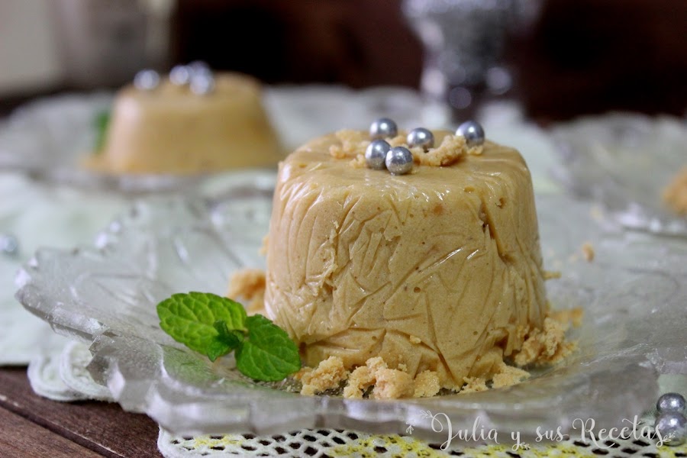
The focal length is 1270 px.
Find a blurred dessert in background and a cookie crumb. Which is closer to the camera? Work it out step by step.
Blurred dessert in background: at (186, 125), depth ≈ 50.5 cm
Cookie crumb: at (323, 376), depth ≈ 29.9 cm
Comparison: 29.9 < 50.5
Closer to the camera: cookie crumb
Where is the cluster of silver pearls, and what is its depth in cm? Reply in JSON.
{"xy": [414, 139], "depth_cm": 32.2}
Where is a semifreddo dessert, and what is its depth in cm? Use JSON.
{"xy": [409, 263], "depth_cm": 30.0}
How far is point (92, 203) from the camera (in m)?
0.468
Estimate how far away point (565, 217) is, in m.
0.383
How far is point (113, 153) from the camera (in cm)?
52.1
